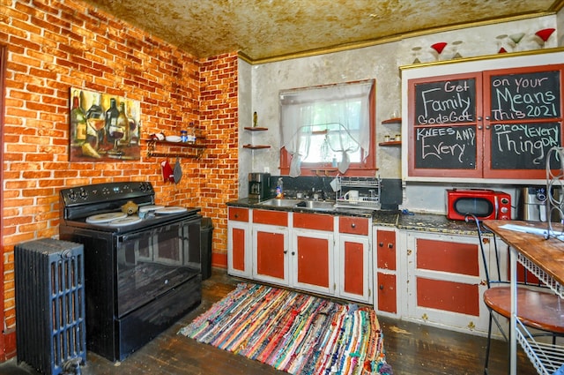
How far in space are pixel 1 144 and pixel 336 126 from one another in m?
2.99

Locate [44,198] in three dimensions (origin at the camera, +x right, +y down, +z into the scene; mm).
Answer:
(-1837, 82, 2115)

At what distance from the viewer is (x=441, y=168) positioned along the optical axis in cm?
250

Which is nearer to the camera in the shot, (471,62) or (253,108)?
(471,62)

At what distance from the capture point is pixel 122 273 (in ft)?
6.19

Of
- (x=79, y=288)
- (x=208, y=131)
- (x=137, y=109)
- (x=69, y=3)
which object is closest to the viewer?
(x=79, y=288)

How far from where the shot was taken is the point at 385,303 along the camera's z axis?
247 centimetres

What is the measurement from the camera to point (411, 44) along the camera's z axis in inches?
115

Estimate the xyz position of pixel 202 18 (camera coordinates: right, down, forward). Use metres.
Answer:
(-0.78, -1.65, 2.69)

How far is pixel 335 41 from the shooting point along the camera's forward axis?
10.5ft

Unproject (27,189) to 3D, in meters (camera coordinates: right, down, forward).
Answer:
(-1.87, 0.01, 2.02)

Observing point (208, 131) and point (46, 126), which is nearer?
point (46, 126)

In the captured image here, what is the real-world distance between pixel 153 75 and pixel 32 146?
1.44 meters

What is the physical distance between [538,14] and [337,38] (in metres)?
1.82

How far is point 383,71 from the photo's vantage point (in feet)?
10.1

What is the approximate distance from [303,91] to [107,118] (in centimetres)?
219

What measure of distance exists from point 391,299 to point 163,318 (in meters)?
1.96

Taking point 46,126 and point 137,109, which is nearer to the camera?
point 46,126

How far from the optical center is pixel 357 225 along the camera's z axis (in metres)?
2.62

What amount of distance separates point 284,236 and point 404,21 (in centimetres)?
249

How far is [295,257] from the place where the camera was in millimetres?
2918

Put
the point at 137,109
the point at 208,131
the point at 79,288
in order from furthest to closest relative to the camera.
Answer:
the point at 208,131 > the point at 137,109 > the point at 79,288

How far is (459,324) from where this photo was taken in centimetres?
221
